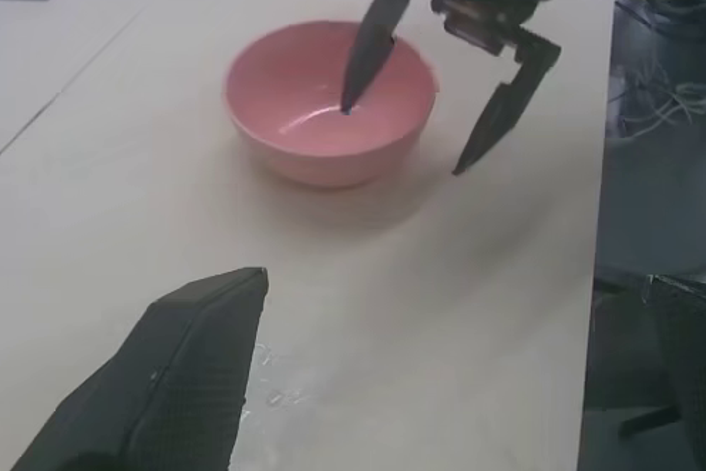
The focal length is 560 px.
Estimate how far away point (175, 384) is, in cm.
6.4
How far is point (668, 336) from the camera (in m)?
0.094
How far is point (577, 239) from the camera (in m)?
0.346
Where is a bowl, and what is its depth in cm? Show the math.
Position in the image: (282, 88)
Edge pixels: (231, 69), (419, 134)
Apparent size = √((419 − 231)² + (134 − 69)²) = 199 px
Physical size ≈ 12.4 cm
Depth = focal length × physical size / apparent size = 560 × 12.4 / 199 = 34.9 cm
